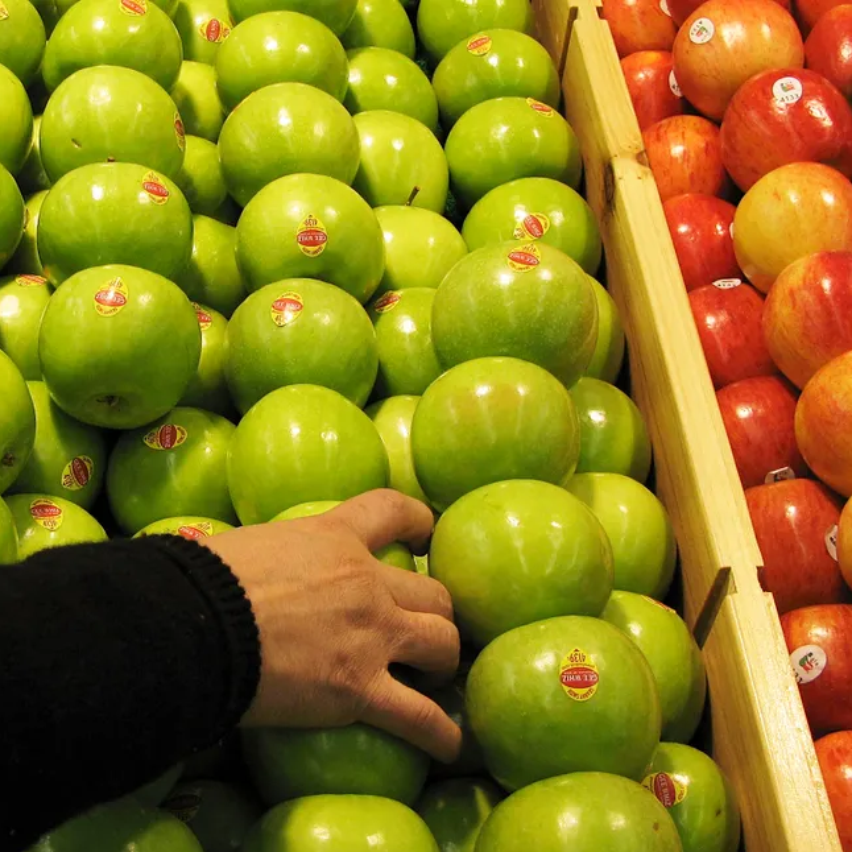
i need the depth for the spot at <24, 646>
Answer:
53.8 centimeters
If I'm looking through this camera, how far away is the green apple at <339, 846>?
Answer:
62.3 centimeters
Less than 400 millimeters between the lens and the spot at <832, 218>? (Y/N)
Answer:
N
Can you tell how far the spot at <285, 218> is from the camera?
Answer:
78.9 centimeters
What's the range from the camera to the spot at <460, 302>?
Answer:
74.3 centimeters
